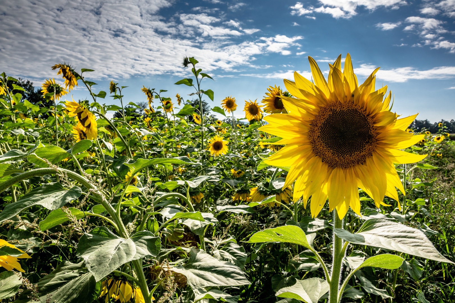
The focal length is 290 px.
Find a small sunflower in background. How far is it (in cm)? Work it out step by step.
Pixel: (83, 118)
Opposite edges: (70, 101), (96, 136)
Size in the image = √((96 − 70)² + (136 − 101)²) = 44 px
Actual size ≈ 15.1 cm
Depth = focal length × actual size ÷ size in the image = 290 × 15.1 ÷ 44 = 99.5 cm
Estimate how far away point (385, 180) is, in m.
0.520
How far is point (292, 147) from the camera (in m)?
0.572
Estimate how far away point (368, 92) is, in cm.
51.1
